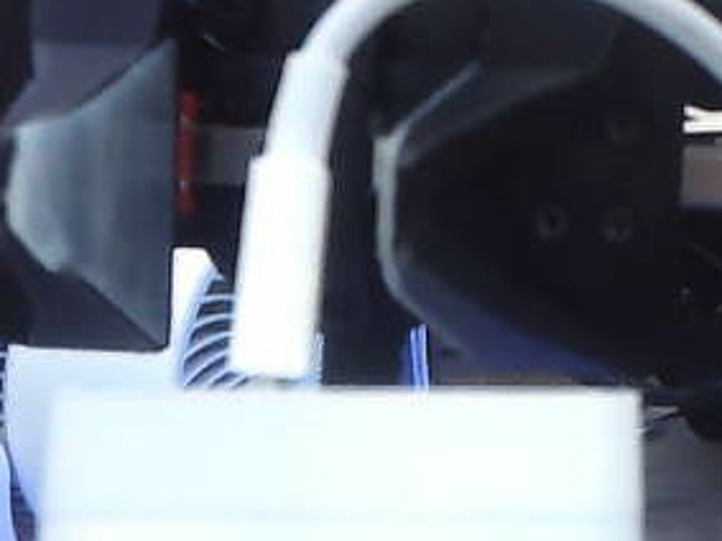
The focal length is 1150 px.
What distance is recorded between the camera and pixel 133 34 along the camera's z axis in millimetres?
165

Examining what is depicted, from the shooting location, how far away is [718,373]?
302 millimetres

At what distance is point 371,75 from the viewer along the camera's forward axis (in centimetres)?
18.7

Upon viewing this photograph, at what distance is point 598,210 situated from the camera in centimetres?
17.7

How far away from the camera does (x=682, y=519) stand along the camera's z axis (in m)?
1.924

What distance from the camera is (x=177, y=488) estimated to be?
0.089m

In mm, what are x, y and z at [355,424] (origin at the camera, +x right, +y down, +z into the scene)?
(0, 12, 90)

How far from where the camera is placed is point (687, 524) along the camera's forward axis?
1.909 meters

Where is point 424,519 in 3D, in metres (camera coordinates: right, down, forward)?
(0.005, 0.018, 0.088)

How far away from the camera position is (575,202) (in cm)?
17.7

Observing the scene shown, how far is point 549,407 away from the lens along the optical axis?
0.088 meters

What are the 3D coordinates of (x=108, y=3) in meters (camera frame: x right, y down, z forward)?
(-0.036, -0.038, 0.168)
